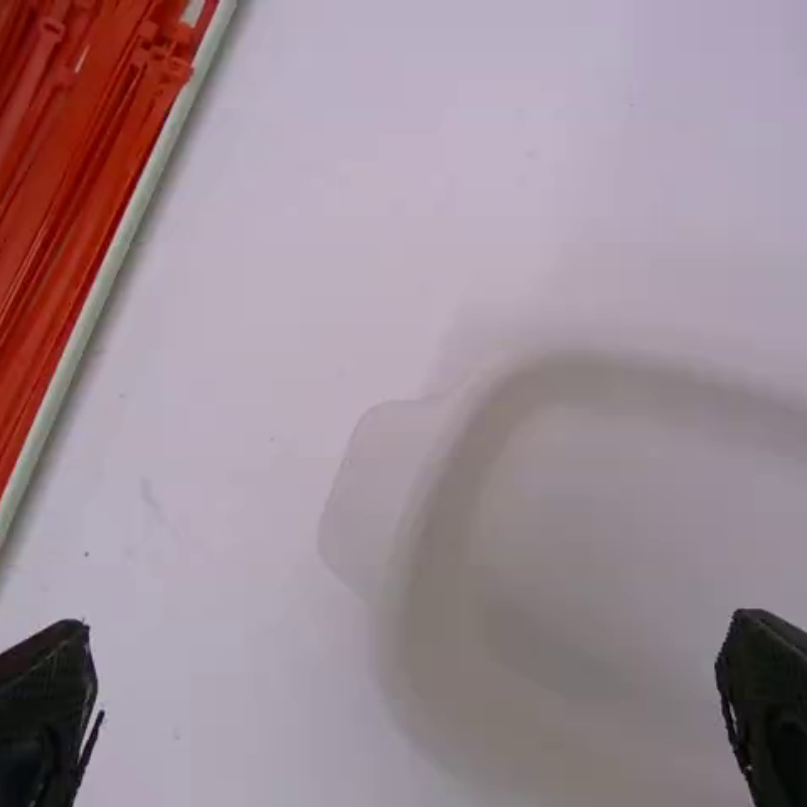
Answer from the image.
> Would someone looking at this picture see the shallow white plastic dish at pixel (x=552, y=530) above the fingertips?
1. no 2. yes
2
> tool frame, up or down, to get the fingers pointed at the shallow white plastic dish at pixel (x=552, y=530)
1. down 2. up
1
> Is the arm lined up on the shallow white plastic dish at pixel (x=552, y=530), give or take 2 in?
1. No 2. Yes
1
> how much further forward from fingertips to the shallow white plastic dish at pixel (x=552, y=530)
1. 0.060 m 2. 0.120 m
2
